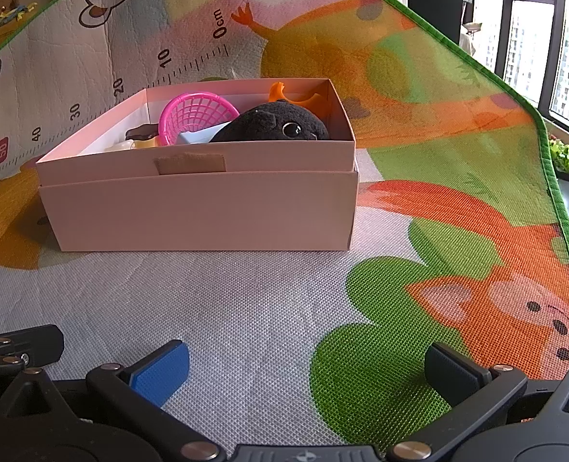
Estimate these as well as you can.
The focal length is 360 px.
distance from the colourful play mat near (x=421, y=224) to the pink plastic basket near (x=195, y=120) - 20.2 cm
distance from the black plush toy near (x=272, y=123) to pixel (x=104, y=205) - 11.0 cm
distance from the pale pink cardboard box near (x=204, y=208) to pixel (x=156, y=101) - 20.8 cm
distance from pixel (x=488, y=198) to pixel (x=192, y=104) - 26.5 cm
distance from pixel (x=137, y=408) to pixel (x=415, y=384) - 11.4 cm
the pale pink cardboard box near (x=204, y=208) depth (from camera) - 19.8 cm
